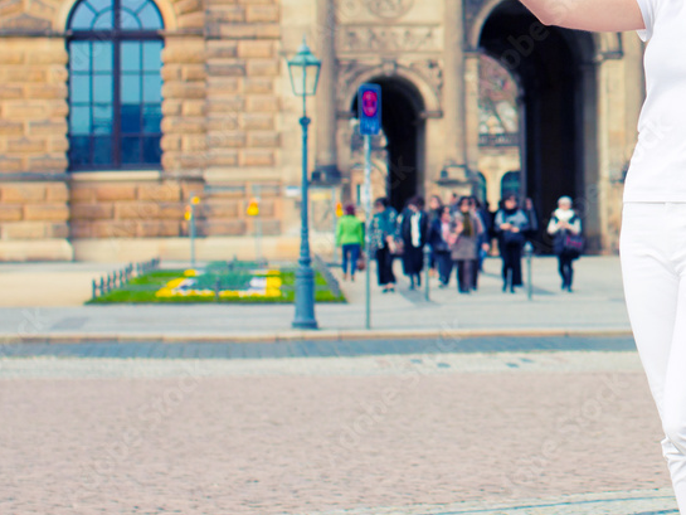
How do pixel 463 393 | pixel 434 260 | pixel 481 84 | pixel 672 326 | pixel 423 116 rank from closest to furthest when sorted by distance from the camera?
pixel 672 326, pixel 463 393, pixel 434 260, pixel 423 116, pixel 481 84

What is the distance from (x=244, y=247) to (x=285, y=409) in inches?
1006

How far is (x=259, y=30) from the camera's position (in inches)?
1432

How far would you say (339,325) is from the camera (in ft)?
60.0

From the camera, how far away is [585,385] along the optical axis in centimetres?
1170

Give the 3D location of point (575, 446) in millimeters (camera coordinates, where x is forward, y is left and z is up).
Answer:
(8351, -1299, -1055)

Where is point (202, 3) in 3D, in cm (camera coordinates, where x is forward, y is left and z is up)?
(3718, 344, 623)

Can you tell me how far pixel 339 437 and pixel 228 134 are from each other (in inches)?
1094

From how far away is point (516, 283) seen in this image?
2491cm

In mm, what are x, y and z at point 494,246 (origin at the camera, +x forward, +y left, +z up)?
(39718, -3996, 299)

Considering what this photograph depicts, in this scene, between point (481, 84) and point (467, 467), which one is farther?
point (481, 84)

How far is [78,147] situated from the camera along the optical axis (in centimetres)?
3798

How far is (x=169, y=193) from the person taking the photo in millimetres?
37314

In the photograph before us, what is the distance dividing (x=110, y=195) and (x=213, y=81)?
395cm

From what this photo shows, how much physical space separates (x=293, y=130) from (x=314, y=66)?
52.4 ft

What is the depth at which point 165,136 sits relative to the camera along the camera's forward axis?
3759cm

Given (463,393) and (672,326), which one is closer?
(672,326)

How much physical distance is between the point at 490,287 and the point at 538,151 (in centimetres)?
1728

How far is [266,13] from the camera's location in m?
36.3

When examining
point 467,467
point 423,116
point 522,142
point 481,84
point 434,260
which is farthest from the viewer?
point 481,84

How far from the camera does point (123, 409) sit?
10.6 meters

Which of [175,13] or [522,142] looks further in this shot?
[522,142]

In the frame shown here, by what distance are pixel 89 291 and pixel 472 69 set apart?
1552 cm
